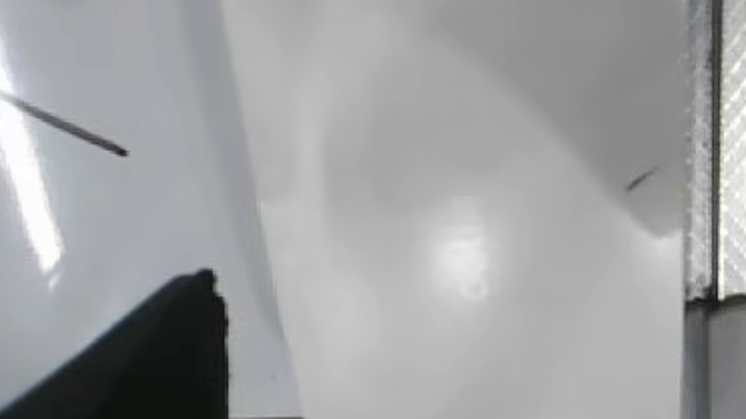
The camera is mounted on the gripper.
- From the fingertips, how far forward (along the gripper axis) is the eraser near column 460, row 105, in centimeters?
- I'd say 2.2 centimeters.
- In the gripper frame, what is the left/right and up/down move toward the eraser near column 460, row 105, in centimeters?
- Go 0.4 centimeters left and 2.2 centimeters up.
